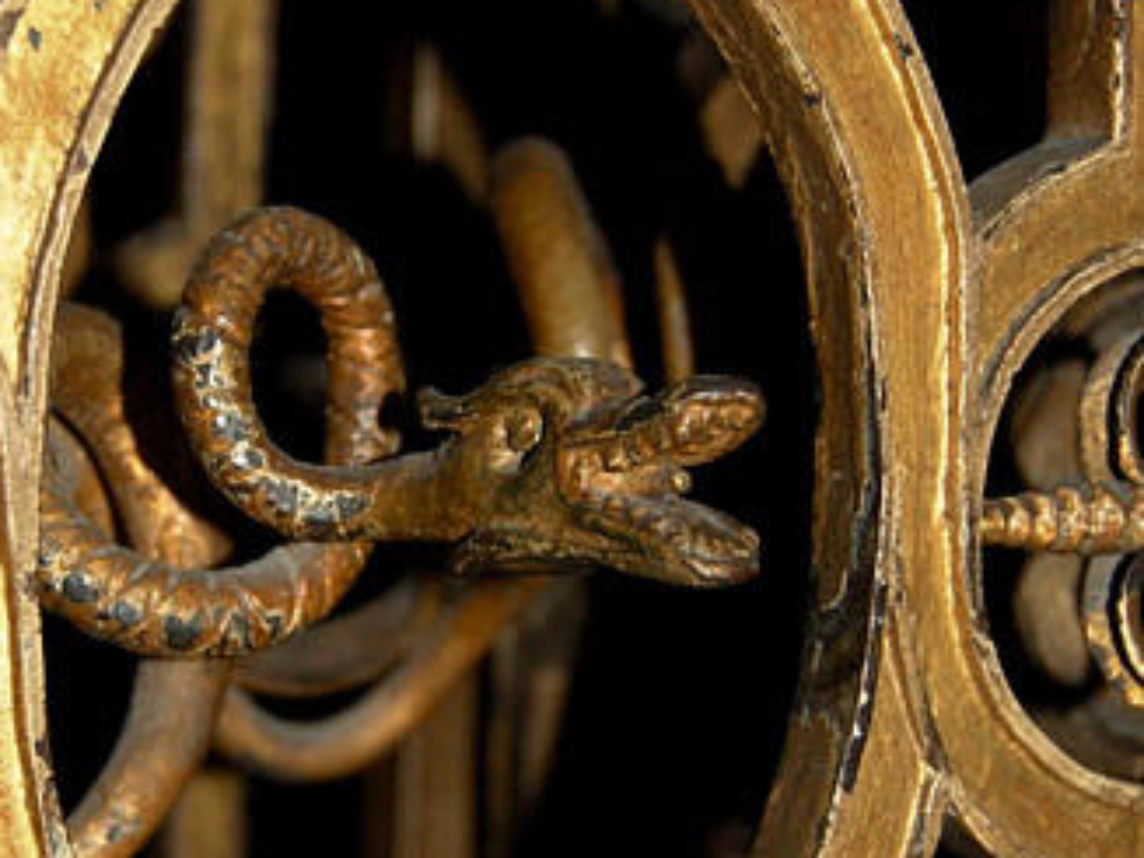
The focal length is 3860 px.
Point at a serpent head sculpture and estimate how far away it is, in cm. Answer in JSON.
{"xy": [460, 495], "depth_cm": 64.1}
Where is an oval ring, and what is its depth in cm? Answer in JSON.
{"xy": [872, 527], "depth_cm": 64.5}
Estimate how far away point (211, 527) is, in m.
0.77
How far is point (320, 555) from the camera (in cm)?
68.0
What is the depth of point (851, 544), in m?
0.65
